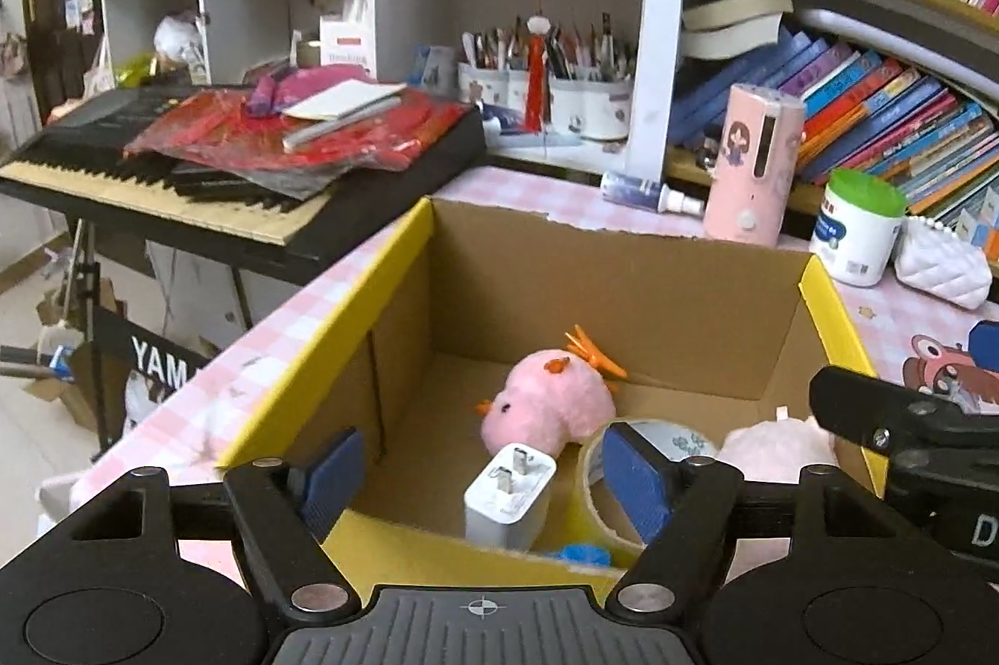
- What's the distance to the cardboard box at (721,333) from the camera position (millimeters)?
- I'd estimate 323 millimeters.
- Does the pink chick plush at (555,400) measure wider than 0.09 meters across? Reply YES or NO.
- NO
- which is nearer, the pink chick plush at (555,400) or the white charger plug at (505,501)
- The nearer one is the white charger plug.
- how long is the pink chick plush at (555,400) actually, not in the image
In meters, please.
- I'd say 0.073 meters.
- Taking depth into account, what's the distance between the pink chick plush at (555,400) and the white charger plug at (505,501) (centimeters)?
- 7.7 centimeters
